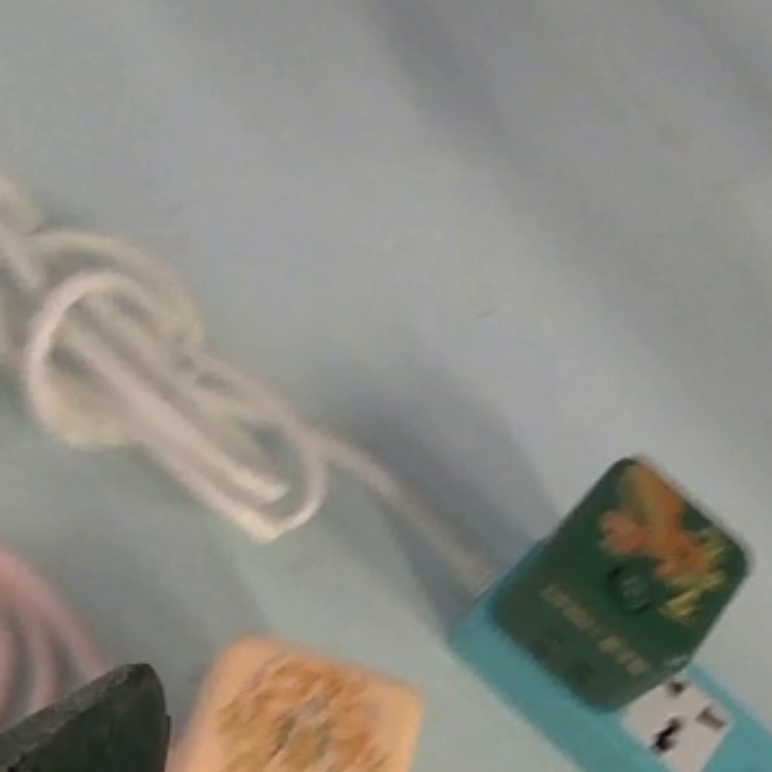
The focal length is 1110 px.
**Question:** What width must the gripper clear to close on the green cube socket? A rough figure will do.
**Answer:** approx. 7cm

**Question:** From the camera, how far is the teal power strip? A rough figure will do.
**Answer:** approx. 39cm

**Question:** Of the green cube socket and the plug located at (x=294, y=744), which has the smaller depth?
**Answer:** the plug

